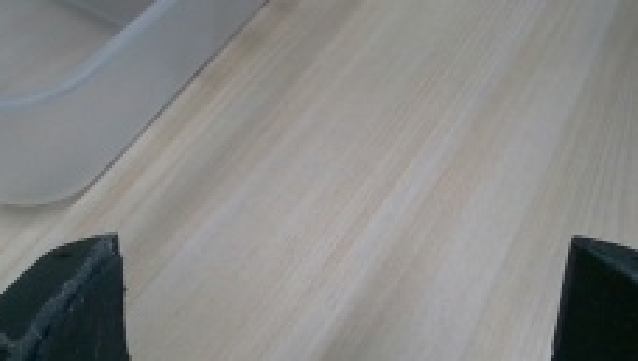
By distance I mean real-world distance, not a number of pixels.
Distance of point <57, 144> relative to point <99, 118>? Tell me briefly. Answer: Somewhere around 1.5 centimeters.
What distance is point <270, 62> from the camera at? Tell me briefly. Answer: It's roughly 22.7 centimeters from the lens.
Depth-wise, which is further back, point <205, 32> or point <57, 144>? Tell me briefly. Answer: Point <205, 32> is more distant.
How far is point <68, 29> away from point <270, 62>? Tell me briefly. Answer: About 7.2 centimeters apart.
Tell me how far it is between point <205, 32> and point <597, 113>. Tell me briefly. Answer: The distance is about 15.1 centimeters.
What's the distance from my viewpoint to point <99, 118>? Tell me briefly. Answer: 15.7 centimeters from the camera.
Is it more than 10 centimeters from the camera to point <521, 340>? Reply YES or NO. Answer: YES
